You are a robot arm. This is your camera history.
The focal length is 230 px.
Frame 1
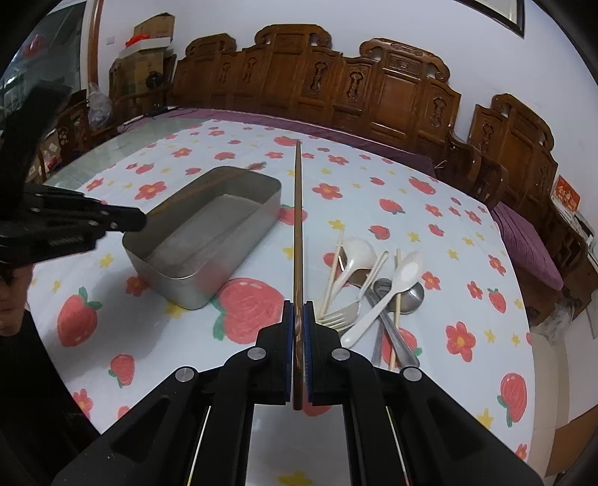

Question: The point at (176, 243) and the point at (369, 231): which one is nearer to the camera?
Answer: The point at (176, 243)

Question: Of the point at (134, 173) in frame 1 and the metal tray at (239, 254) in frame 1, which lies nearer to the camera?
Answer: The metal tray at (239, 254) in frame 1

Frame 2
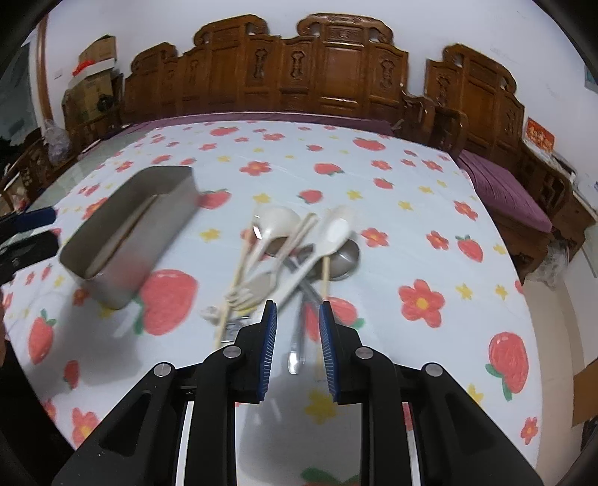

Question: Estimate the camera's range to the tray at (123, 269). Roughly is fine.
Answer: 18 cm

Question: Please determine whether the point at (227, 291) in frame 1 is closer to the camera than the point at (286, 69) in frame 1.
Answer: Yes

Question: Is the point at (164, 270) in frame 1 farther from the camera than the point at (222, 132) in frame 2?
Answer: No

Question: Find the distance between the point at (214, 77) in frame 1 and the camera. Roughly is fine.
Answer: 125 cm

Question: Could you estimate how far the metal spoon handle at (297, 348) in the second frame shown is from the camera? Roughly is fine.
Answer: 18 cm

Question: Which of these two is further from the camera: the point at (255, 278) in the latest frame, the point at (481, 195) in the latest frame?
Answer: The point at (481, 195) in the latest frame

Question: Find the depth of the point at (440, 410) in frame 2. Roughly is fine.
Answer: 4 cm

